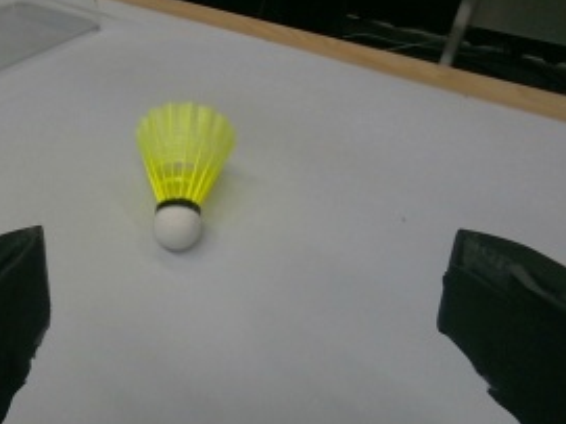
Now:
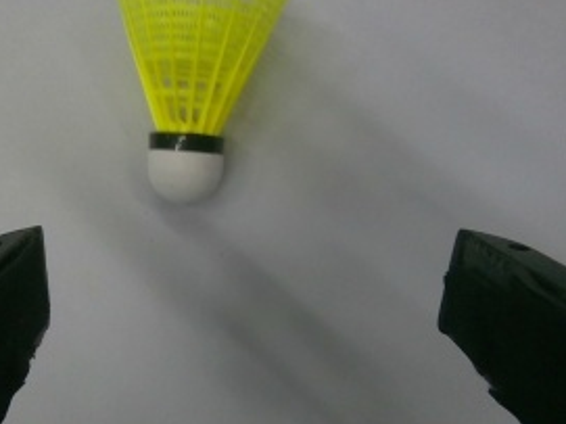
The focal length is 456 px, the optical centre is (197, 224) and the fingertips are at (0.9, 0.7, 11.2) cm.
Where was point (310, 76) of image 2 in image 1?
[248, 195]
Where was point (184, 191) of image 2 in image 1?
[178, 237]
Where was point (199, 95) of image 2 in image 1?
[186, 179]
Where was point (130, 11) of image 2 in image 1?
[148, 143]
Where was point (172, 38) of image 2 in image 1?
[172, 152]
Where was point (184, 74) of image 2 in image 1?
[178, 169]
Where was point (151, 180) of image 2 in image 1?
[156, 234]
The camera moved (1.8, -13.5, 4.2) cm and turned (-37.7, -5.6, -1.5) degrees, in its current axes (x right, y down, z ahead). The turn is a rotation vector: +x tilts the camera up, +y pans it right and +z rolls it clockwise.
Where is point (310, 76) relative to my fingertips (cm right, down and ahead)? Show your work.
Same point in image 1: (248, 195)
Lens distortion: small
Corrected for the turn = (248, 195) rotated by (37.7, 5.6, 1.5) degrees = (327, -179)
Parallax in y = -179 - 76 = -255 px
Pixels from centre = -179 - 224 = -403 px
Depth = (focal length × move down - pixels from centre × move ahead) / parallax = (456 × (-13.5) - (-403) × 4.2) / (-255) = (-6156 - (-1692.6)) / (-255) = -4463.4 / (-255) = 17.5 cm
Right of the camera = (x - centre x) × depth / focal length = (310 - 197) × 17.5 / 456 = 4.3 cm
Down from the camera = (y - centre y) × depth / focal length = (76 - 224) × 17.5 / 456 = -5.7 cm
Offset = (right, down, depth) - fingertips = (4.3, -5.7, 17.5) - (0.9, 0.7, 11.2) = (3.4, -6.4, 6.3) cm
Between the fingers? no
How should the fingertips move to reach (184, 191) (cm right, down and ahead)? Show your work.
Same point in image 1: (178, 237)
Lens distortion: small
Corrected for the turn = (178, 237) rotated by (37.7, 5.6, 1.5) degrees = (230, -109)
Parallax in y = -109 - 191 = -300 px
Pixels from centre = -109 - 224 = -333 px
Depth = (focal length × move down - pixels from centre × move ahead) / parallax = (456 × (-13.5) - (-333) × 4.2) / (-300) = (-6156 - (-1398.6)) / (-300) = -4757.4 / (-300) = 15.9 cm
Right of the camera = (x - centre x) × depth / focal length = (184 - 197) × 15.9 / 456 = -0.5 cm
Down from the camera = (y - centre y) × depth / focal length = (191 - 224) × 15.9 / 456 = -1.2 cm
Offset = (right, down, depth) - fingertips = (-0.5, -1.2, 15.9) - (0.9, 0.7, 11.2) = (-1.4, -1.9, 4.7) cm
Between the fingers? no
